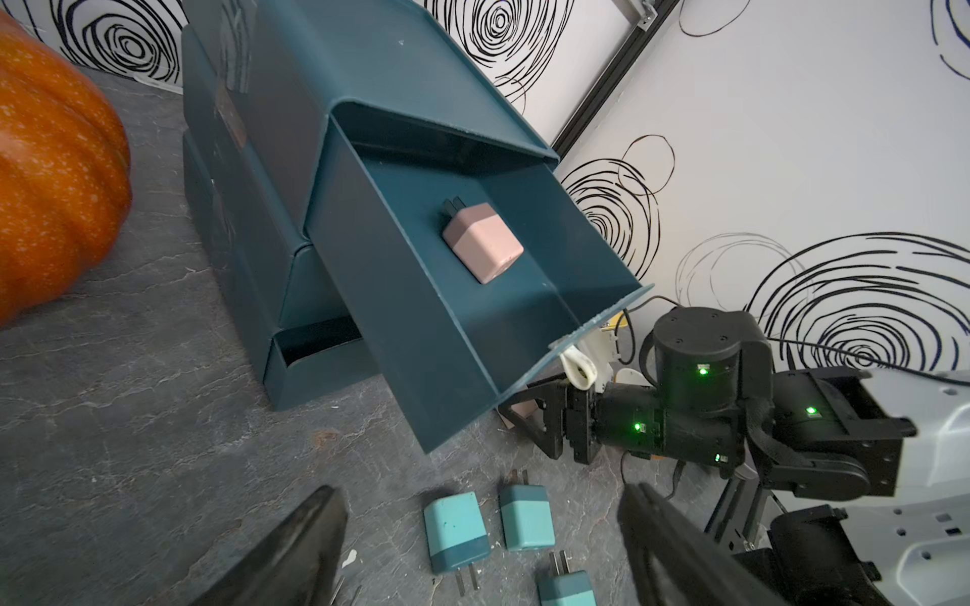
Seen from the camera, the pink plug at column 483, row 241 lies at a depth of 23 cm.
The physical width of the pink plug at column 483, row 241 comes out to 4 cm.
